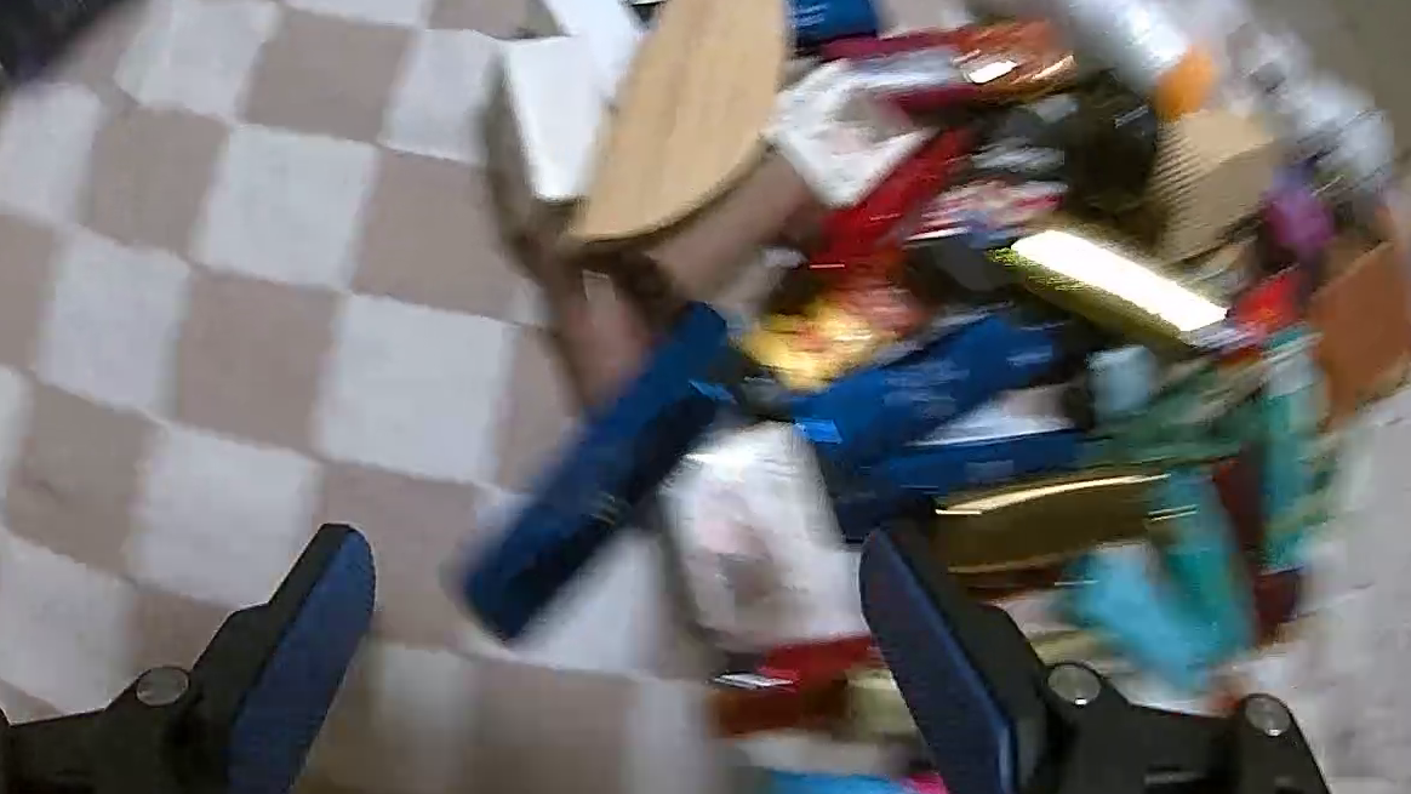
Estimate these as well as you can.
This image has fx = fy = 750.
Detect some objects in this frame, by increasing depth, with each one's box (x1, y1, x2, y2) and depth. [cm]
1. white box: [492, 36, 605, 224], 15.2 cm
2. brown cardboard tube: [646, 153, 818, 299], 15.3 cm
3. red candy wrapper: [809, 131, 969, 273], 16.1 cm
4. teal plastic package: [1059, 545, 1219, 693], 16.3 cm
5. teal plastic package: [1153, 468, 1256, 659], 17.1 cm
6. red candy wrapper: [822, 21, 1080, 115], 18.4 cm

